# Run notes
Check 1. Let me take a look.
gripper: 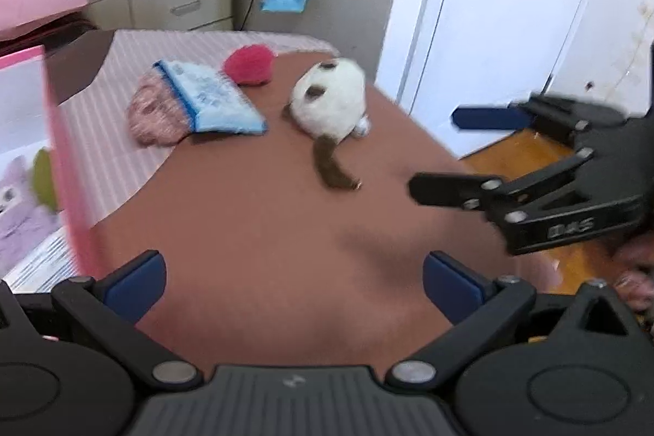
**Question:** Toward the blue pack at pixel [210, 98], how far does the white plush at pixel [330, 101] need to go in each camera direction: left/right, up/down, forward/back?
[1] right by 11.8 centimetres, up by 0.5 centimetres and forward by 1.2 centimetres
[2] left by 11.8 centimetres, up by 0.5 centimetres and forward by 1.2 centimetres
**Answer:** 2

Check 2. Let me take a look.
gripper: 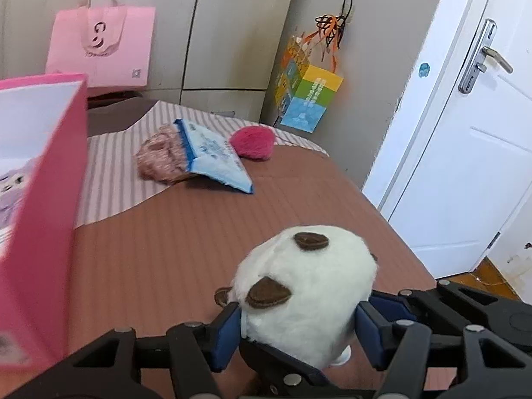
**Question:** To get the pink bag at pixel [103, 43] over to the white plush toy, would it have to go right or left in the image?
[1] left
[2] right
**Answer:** 2

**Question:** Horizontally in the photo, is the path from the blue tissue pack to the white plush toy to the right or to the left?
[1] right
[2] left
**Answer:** 1

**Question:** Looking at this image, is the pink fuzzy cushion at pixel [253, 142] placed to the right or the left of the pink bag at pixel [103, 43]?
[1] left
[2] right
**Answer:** 2

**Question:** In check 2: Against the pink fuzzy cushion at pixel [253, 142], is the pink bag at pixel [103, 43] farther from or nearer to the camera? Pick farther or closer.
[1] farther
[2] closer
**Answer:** 1

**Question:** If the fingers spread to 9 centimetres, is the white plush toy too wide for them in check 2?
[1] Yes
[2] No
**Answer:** 2

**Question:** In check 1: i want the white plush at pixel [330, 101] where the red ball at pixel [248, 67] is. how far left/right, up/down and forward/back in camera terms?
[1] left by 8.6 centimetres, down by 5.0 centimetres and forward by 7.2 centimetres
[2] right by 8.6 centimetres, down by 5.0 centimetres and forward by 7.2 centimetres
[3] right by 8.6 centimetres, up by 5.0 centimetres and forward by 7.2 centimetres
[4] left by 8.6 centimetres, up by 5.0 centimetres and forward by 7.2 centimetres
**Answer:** 4

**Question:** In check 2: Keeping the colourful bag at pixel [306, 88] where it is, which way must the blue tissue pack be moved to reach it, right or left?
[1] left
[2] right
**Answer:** 2

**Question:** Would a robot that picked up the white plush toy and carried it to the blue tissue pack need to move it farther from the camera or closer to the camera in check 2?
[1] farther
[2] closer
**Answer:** 1

